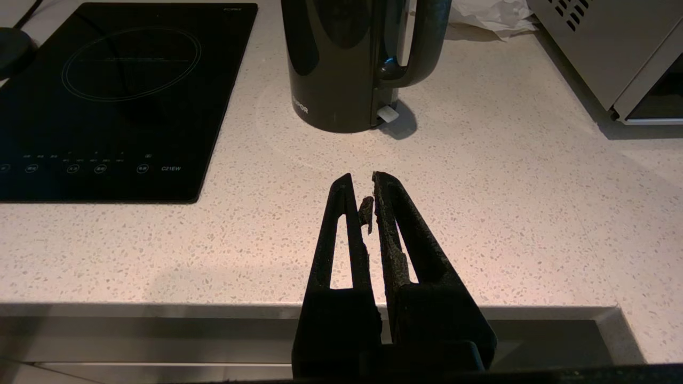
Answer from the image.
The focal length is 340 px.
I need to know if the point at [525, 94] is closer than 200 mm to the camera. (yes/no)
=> No
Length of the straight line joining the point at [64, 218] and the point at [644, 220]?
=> Approx. 535 mm
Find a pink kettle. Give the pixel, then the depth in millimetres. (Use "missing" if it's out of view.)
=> missing
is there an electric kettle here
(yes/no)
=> Yes
